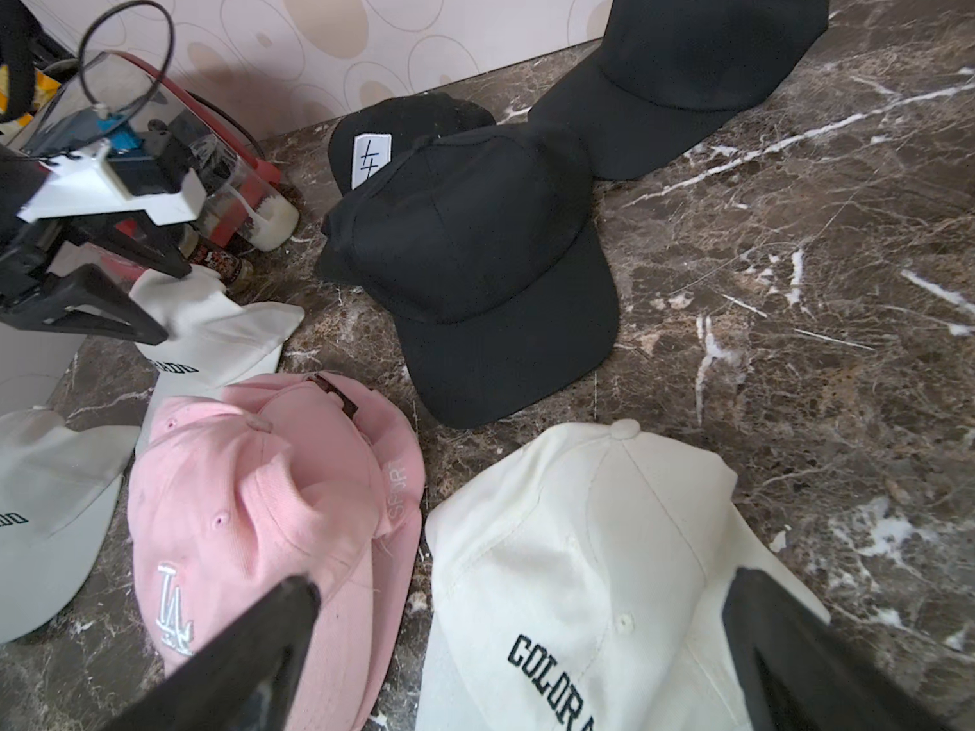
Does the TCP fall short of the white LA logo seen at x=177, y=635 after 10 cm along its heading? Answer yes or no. No.
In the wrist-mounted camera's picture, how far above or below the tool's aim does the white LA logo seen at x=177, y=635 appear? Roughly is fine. Down by 12 cm.
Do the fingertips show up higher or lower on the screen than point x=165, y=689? Higher.
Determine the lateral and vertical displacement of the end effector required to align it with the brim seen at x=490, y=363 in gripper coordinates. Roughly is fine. Left by 3 cm, down by 6 cm.
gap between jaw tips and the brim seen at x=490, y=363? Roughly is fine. 22 cm.
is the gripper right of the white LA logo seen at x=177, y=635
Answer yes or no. Yes.
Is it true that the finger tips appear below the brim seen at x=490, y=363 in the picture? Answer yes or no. Yes.
